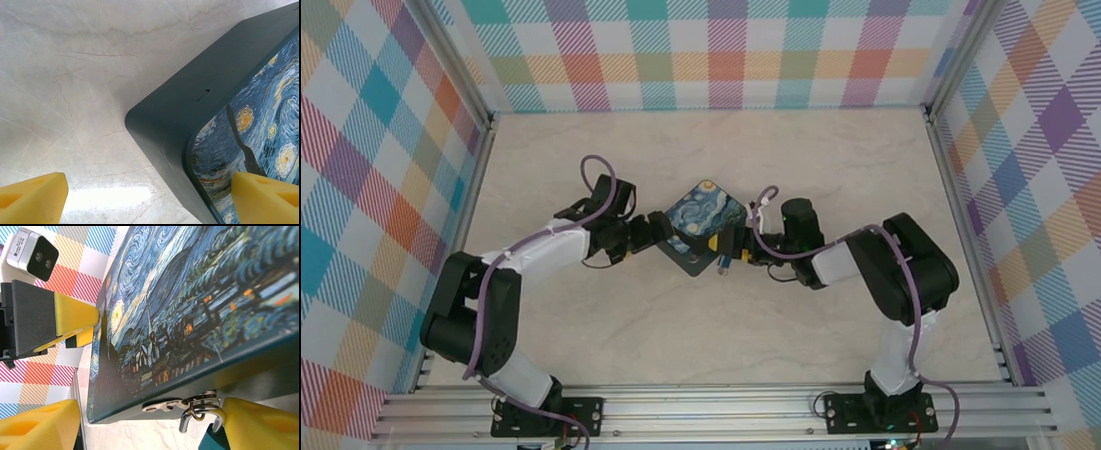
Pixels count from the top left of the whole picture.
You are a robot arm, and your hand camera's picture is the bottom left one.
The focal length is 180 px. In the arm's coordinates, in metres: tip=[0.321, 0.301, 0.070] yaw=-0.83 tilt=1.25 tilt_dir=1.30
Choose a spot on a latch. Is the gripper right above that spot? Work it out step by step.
Latch: pixel (161, 405)
Spot straight below the gripper: (150, 407)
Offset right in the picture ~ 0.021 m
Offset up in the picture ~ -0.002 m
Picture right, in the arm's axes = (cos(yaw), sin(yaw)) = (cos(-0.83), sin(-0.83)) = (0.675, -0.738)
Picture up, in the arm's axes = (-sin(yaw), cos(yaw)) = (0.738, 0.675)
Move = offset right * picture right + offset up * picture up = 0.021 * (0.675, -0.738) + (-0.002) * (0.738, 0.675) = (0.013, -0.017) m
Goal = tip + move = (0.321, 0.301) + (0.013, -0.017) = (0.334, 0.284) m
Length of the move = sqrt(0.013**2 + (-0.017)**2) = 0.021 m
Lined up (within 0.02 m)? 0.021 >= 0.02, so no
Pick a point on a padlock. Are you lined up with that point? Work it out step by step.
Padlock: pixel (211, 442)
Spot straight below the gripper: (150, 407)
Offset right in the picture ~ 0.011 m
Offset up in the picture ~ -0.016 m
Picture right, in the arm's axes = (cos(yaw), sin(yaw)) = (cos(-0.83), sin(-0.83)) = (0.675, -0.738)
Picture up, in the arm's axes = (-sin(yaw), cos(yaw)) = (0.738, 0.675)
Move = offset right * picture right + offset up * picture up = 0.011 * (0.675, -0.738) + (-0.016) * (0.738, 0.675) = (-0.004, -0.019) m
Goal = tip + move = (0.321, 0.301) + (-0.004, -0.019) = (0.317, 0.282) m
Length of the move = sqrt((-0.004)**2 + (-0.019)**2) = 0.019 m
Lined up (within 0.02 m)? 0.019 < 0.02, so yes
